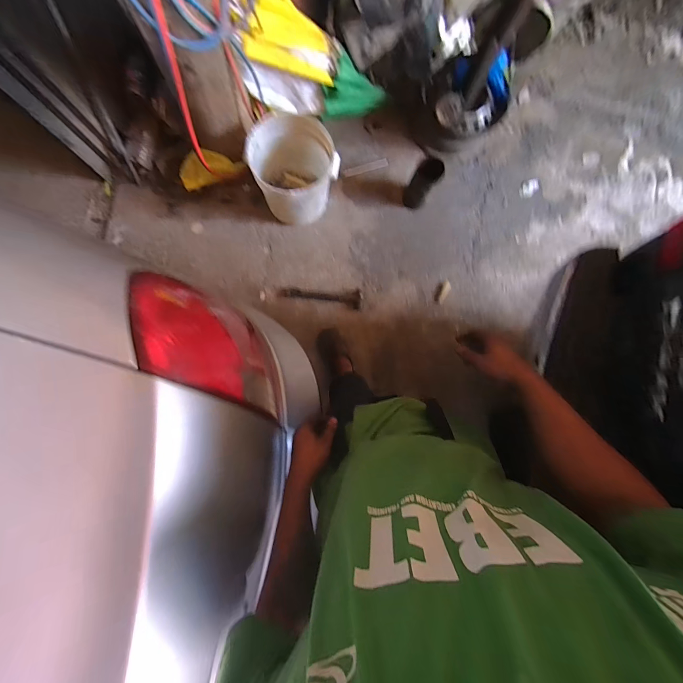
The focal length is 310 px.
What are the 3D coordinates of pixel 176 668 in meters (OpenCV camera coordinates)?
(-0.183, 0.361, 0.341)

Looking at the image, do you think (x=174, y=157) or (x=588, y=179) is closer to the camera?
(x=174, y=157)

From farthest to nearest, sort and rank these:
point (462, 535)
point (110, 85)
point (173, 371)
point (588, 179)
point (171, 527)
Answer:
point (588, 179)
point (110, 85)
point (173, 371)
point (171, 527)
point (462, 535)

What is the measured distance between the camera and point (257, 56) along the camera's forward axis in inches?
44.88

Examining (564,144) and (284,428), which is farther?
(564,144)

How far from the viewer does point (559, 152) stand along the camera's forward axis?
5.170 feet

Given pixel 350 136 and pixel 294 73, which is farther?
pixel 350 136

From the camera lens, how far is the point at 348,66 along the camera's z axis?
1.260 meters

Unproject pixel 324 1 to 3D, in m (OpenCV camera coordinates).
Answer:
(-0.062, -1.209, 1.102)

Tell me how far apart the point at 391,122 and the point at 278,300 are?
3.213ft

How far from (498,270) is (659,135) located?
3.845 ft

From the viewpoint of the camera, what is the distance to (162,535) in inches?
13.78

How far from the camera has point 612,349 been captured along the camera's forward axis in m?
0.633

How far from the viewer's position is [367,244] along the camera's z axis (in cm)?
148.0

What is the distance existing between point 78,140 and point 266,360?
1.272m

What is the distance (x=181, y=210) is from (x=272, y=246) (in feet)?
1.486

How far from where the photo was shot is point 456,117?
4.340ft

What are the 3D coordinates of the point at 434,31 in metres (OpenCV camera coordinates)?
(0.401, -1.353, 1.364)

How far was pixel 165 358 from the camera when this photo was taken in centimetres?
44.5

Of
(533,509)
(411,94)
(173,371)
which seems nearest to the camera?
(533,509)

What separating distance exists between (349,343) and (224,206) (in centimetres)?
84.1

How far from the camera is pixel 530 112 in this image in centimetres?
156.9

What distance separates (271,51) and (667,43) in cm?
215.7
